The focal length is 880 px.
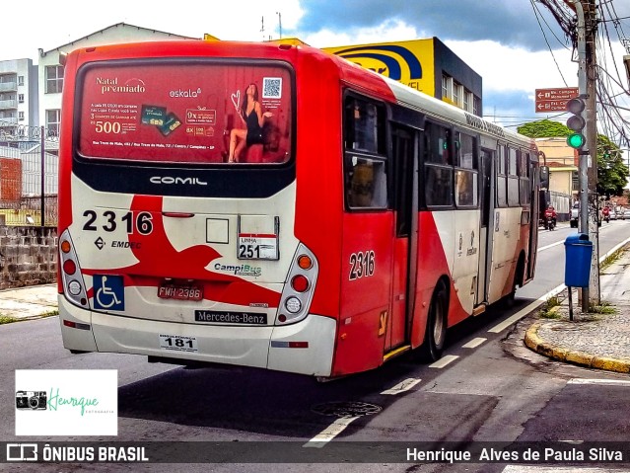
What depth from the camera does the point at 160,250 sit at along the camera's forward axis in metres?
7.34

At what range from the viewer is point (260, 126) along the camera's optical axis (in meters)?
7.18

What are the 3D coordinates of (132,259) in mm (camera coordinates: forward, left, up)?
(7433, 1542, -192)

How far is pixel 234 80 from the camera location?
721 cm

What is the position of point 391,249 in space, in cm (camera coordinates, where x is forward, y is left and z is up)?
(855, -75, -12)

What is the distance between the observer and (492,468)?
20.2 ft

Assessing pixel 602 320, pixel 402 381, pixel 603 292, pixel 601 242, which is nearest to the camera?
pixel 402 381

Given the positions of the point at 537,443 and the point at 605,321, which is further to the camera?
the point at 605,321

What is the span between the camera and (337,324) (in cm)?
717

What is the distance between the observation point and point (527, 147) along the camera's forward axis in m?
15.8

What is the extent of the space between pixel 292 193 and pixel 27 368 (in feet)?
14.1

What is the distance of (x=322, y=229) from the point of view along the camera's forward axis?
23.1ft

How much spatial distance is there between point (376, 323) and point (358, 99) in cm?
205

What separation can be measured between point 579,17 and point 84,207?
1003cm

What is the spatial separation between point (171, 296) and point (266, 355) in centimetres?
97

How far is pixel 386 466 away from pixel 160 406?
8.30 ft

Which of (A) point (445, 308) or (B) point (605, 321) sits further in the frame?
(B) point (605, 321)

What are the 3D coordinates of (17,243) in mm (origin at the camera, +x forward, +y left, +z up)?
(17294, 5859, -136)

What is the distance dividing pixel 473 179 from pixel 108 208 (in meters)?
5.78

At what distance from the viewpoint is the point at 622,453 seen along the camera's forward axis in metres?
6.51

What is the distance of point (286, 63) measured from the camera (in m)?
7.12

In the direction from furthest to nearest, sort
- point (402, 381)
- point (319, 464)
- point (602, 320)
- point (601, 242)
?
point (601, 242) > point (602, 320) > point (402, 381) > point (319, 464)
